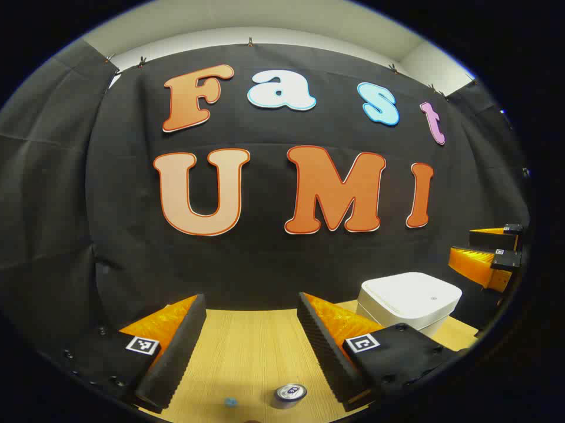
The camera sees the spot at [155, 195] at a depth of 518 millimeters.
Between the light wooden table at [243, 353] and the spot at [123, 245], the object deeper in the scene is the spot at [123, 245].
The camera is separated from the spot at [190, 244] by 550 millimeters.
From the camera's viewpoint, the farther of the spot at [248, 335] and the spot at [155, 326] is the spot at [248, 335].
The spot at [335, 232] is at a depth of 634 millimeters.
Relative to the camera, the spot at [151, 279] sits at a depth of 512 millimeters.
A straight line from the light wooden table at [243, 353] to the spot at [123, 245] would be 541 millimeters long.
